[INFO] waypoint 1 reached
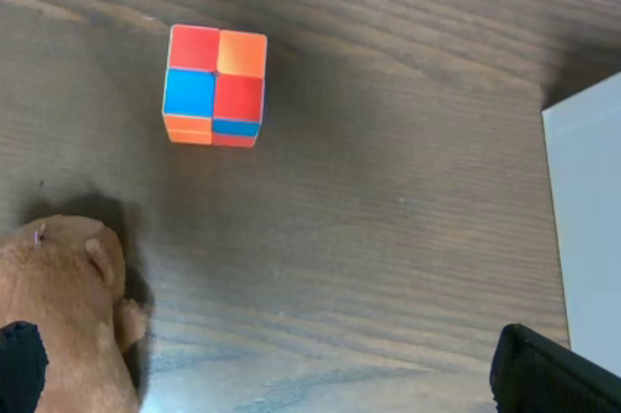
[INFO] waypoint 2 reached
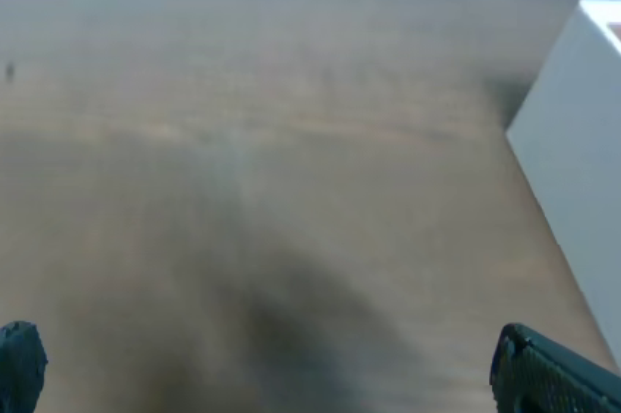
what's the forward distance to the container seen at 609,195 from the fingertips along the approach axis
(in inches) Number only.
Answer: 5.4
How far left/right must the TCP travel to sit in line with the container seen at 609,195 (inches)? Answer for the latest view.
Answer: right by 6.8
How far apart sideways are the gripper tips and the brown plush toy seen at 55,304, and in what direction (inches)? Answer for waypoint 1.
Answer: left by 3.2
